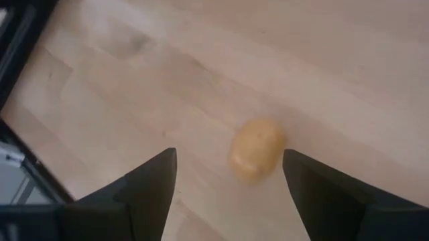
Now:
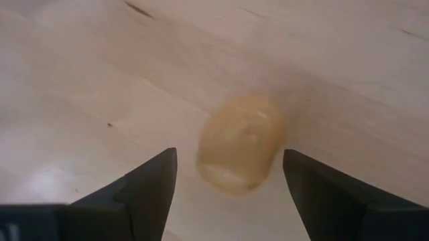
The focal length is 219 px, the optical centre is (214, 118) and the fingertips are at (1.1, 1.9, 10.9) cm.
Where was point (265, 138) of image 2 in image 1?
[270, 146]
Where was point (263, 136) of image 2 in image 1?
[268, 144]
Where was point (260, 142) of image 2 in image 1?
[267, 148]
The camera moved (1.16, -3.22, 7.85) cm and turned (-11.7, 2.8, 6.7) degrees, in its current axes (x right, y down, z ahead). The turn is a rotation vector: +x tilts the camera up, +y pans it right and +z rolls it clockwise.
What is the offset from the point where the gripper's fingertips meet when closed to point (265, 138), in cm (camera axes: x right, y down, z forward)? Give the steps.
Match in image 1: (270, 146)
Lens distortion: small
With the camera's turn undone = (270, 146) rotated by (11.7, -2.8, -6.7) degrees = (259, 95)
Parallax in y = 95 - 138 = -43 px
Pixels from centre = 95 - 118 = -23 px
Depth = (focal length × move down - pixels from centre × move ahead) / parallax = (219 × (-3.22) - (-23) × 7.85) / (-43) = (-705.18 - (-180.55)) / (-43) = -524.63 / (-43) = 12.2 cm
Right of the camera = (x - centre x) × depth / focal length = (265 - 214) × 12.2 / 219 = 2.8 cm
Down from the camera = (y - centre y) × depth / focal length = (138 - 118) × 12.2 / 219 = 1.1 cm
From the fingertips = (right, down, depth) - fingertips = (2.8, 1.1, 12.2) - (1.1, 1.9, 10.9) = (1.7, -0.8, 1.3) cm
If I closed now, would that point be between the fingertips? maybe
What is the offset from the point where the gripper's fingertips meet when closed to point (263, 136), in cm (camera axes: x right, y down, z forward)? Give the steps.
Match in image 1: (268, 144)
Lens distortion: small
With the camera's turn undone = (268, 144) rotated by (11.7, -2.8, -6.7) degrees = (257, 93)
Parallax in y = 93 - 136 = -43 px
Pixels from centre = 93 - 118 = -25 px
Depth = (focal length × move down - pixels from centre × move ahead) / parallax = (219 × (-3.22) - (-25) × 7.85) / (-43) = (-705.18 - (-196.25)) / (-43) = -508.93 / (-43) = 11.8 cm
Right of the camera = (x - centre x) × depth / focal length = (263 - 214) × 11.8 / 219 = 2.6 cm
Down from the camera = (y - centre y) × depth / focal length = (136 - 118) × 11.8 / 219 = 1.0 cm
From the fingertips = (right, down, depth) - fingertips = (2.6, 1.0, 11.8) - (1.1, 1.9, 10.9) = (1.5, -0.9, 0.9) cm
If I closed now, would that point be between the fingertips? maybe
